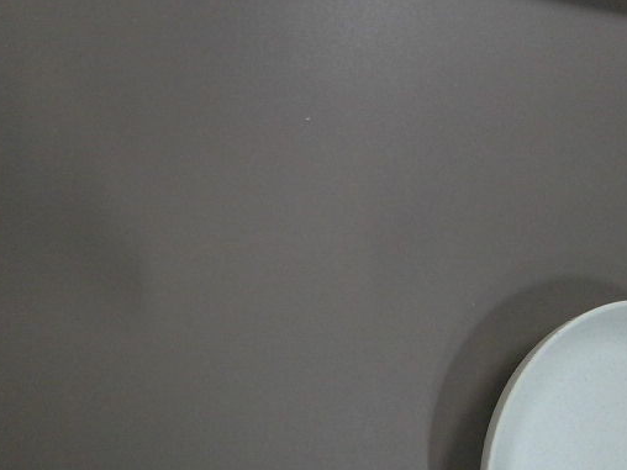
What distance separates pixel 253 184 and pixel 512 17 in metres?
0.198

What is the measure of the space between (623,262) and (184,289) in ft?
0.928

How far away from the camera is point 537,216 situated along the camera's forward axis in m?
0.357

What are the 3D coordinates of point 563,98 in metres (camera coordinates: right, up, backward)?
(0.158, 0.087, -0.369)

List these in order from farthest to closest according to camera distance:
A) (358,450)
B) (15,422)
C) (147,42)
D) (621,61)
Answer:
(621,61) > (358,450) > (147,42) > (15,422)

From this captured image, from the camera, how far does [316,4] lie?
0.314 m

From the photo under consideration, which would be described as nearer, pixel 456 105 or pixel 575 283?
pixel 456 105

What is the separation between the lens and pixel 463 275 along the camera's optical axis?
1.103 ft

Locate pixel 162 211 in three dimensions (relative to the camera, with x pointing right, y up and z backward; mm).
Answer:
(-74, 12, -280)

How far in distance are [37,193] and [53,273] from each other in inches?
1.48

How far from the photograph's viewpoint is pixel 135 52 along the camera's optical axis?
280 millimetres

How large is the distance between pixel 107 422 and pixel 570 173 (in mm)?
306

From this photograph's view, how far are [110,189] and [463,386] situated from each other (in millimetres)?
221

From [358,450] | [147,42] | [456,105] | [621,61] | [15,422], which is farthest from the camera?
[621,61]

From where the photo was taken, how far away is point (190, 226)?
284 millimetres

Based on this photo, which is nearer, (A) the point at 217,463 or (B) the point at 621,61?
(A) the point at 217,463

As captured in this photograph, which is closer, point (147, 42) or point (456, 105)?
point (147, 42)

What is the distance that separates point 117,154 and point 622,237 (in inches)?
12.45

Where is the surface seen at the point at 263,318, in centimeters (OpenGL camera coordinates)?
(-2.6, -4.3, -29.4)

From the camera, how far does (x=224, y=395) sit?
0.285 m

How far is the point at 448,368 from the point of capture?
1.081 ft

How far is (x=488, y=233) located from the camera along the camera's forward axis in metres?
0.344

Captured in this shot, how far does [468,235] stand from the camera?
0.339 meters
